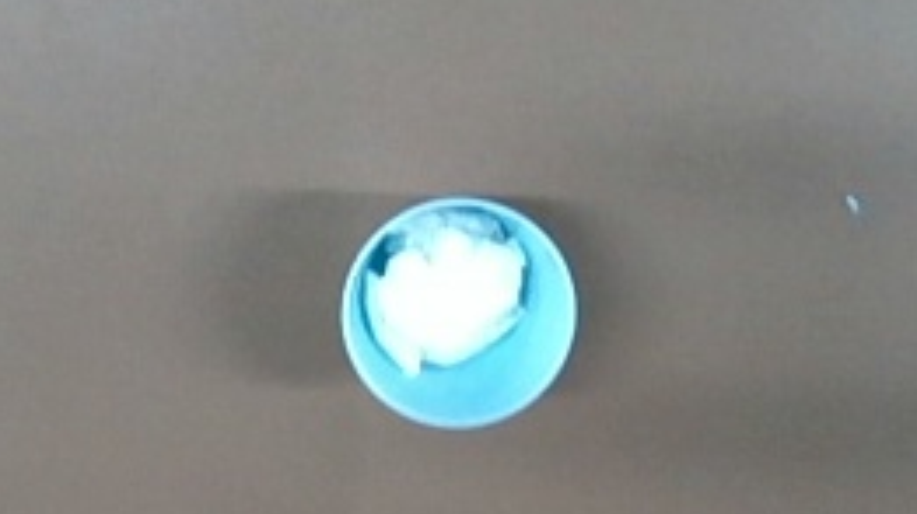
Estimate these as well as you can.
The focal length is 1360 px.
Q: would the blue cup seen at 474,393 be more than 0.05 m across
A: Yes
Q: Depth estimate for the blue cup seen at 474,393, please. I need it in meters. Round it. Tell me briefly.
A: It's roughly 0.48 m from the lens.
